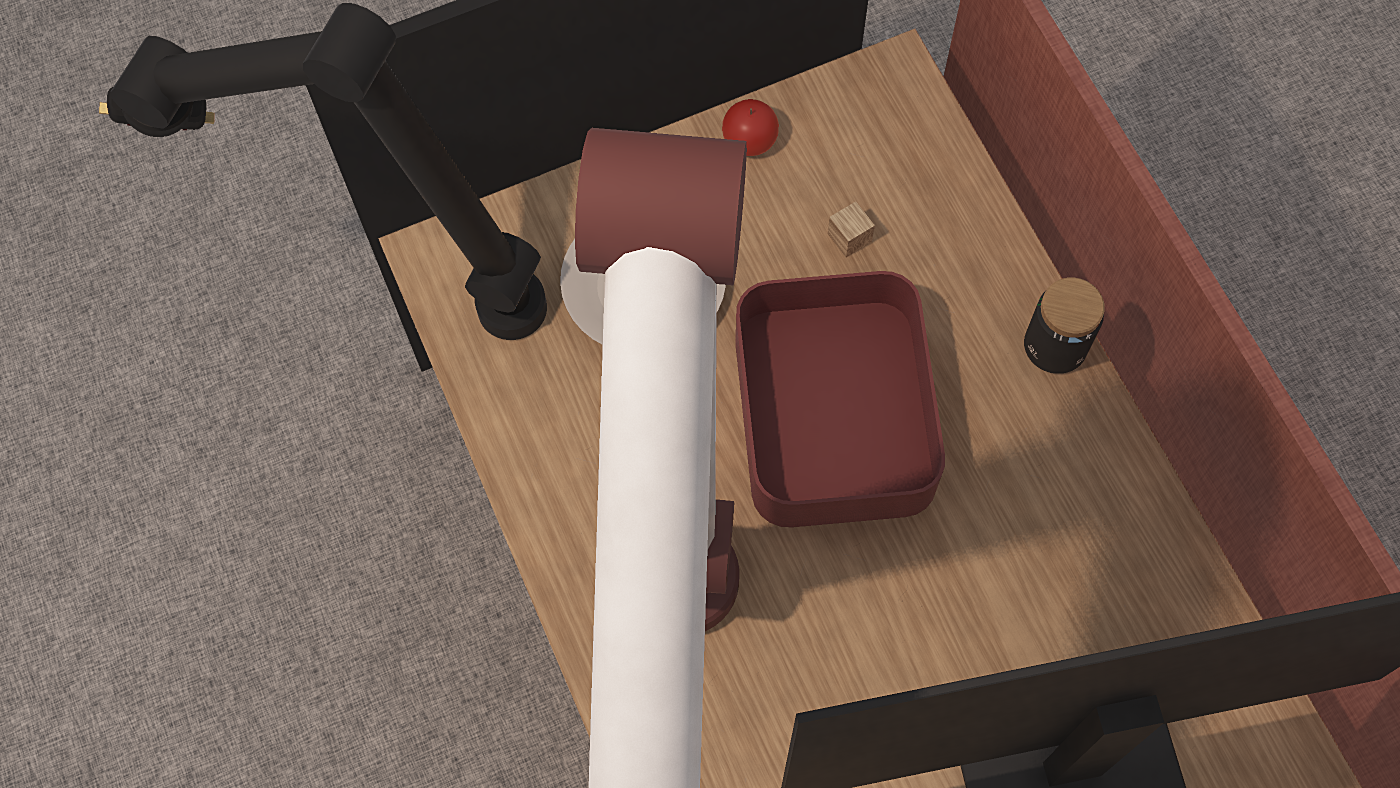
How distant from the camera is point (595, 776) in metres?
1.104

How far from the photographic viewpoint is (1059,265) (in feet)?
7.121

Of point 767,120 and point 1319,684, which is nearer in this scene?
point 1319,684

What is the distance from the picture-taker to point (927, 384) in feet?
6.170

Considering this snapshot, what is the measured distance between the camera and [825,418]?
1926 millimetres

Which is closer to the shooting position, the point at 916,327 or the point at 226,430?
the point at 916,327

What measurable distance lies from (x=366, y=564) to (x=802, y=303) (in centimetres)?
93.2

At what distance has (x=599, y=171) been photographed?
1084mm

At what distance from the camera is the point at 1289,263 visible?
2.742 metres

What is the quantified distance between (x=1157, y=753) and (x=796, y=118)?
84.4cm

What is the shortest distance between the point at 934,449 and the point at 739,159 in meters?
0.843

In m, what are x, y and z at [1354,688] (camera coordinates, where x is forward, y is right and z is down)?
(1.854, 0.705, 0.317)

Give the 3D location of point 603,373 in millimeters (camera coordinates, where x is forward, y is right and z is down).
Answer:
(1118, -63, -13)

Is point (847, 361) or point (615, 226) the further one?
point (847, 361)

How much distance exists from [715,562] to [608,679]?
0.591 metres

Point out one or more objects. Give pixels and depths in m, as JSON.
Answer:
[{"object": "jar", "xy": [1064, 325], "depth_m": 1.847}, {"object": "block", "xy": [850, 229], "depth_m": 1.973}]

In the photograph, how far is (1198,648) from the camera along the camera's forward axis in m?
1.371

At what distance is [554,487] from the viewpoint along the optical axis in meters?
1.901
